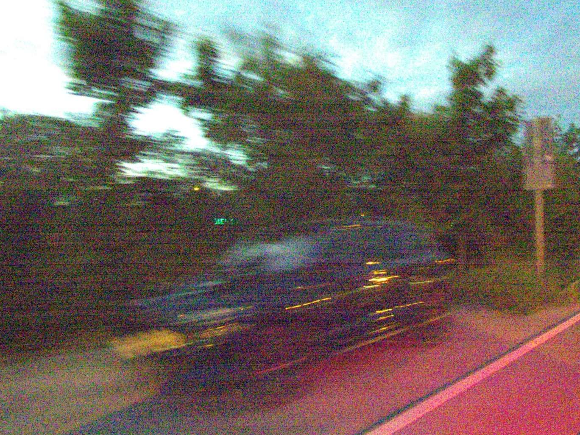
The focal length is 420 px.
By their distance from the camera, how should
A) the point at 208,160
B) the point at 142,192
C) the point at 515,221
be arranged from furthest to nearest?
the point at 515,221 > the point at 208,160 > the point at 142,192

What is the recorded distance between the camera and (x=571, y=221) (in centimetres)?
1857

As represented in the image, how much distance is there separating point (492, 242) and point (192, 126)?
10697mm

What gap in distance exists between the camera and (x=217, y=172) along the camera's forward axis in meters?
9.60

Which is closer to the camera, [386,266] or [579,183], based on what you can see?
[386,266]

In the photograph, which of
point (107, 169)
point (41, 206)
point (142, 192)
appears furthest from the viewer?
point (142, 192)

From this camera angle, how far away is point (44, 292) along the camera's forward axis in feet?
22.9

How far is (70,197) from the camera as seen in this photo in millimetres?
6608

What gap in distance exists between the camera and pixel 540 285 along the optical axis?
27.6 feet

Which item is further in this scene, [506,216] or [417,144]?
[506,216]

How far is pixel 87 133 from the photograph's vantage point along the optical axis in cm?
738

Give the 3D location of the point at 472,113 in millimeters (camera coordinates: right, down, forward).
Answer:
(5736, -3174, 13712)

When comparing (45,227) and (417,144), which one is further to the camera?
(417,144)

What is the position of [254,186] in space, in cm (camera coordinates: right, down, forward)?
(-78, -65, 902)

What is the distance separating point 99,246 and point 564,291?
8824 mm

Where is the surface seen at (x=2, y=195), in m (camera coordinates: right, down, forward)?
(-4.48, -0.33, 6.26)

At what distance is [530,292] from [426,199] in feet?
18.5

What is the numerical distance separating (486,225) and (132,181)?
1140 cm

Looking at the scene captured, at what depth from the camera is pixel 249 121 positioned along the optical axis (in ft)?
26.9

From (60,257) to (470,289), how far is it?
7.80 m

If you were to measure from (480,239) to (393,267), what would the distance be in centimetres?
1128

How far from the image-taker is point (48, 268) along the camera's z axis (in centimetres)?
661

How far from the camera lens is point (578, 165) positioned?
60.1ft
